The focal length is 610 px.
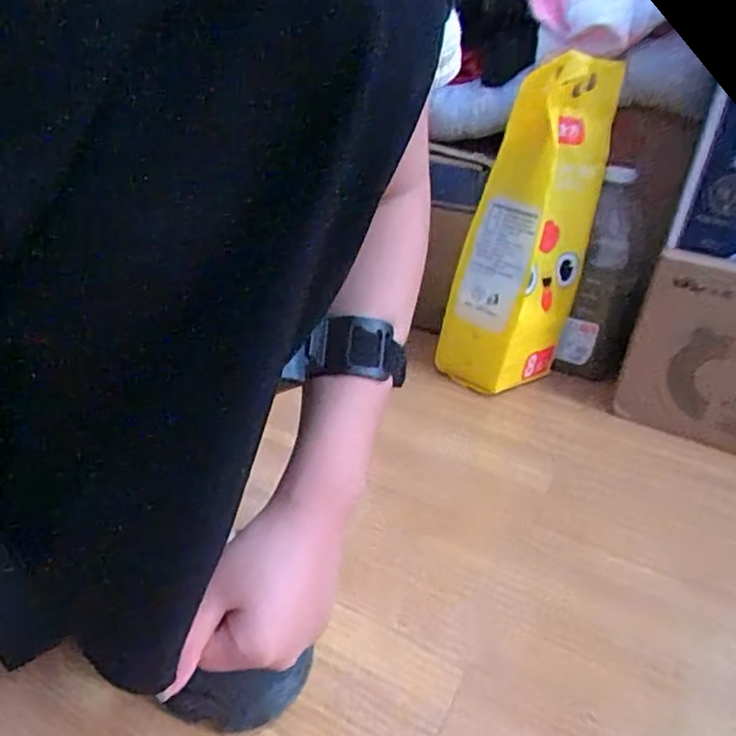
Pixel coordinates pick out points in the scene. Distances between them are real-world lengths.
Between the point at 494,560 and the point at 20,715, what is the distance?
35.7cm

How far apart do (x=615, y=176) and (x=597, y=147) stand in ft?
0.398

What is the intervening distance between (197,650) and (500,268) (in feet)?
1.908

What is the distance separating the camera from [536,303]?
2.599 ft

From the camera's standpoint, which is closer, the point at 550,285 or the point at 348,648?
the point at 348,648

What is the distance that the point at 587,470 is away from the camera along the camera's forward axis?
692 millimetres

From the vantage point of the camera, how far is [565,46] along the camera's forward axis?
786mm

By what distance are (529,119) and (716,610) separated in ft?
1.790

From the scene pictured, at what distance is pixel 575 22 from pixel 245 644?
2.686ft

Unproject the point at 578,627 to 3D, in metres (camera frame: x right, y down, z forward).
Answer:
(0.162, 0.199, 0.466)

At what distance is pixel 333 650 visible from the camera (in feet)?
1.356

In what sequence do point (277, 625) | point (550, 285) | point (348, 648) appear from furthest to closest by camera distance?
1. point (550, 285)
2. point (348, 648)
3. point (277, 625)

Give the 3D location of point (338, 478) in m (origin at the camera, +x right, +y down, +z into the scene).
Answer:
(-0.016, 0.062, 0.338)

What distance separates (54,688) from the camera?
363 mm

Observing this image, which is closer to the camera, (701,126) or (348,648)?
(348,648)

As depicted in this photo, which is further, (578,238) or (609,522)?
(578,238)

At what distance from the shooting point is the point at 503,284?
2.484 feet

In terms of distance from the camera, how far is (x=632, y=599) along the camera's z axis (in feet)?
1.630

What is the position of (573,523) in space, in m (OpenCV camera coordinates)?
(0.200, 0.151, 0.590)

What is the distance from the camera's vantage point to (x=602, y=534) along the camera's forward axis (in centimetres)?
58.0

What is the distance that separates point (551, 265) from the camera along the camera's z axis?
0.813 metres

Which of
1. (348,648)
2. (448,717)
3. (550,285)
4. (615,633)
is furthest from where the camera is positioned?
(550,285)

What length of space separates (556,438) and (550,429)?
2.8 cm
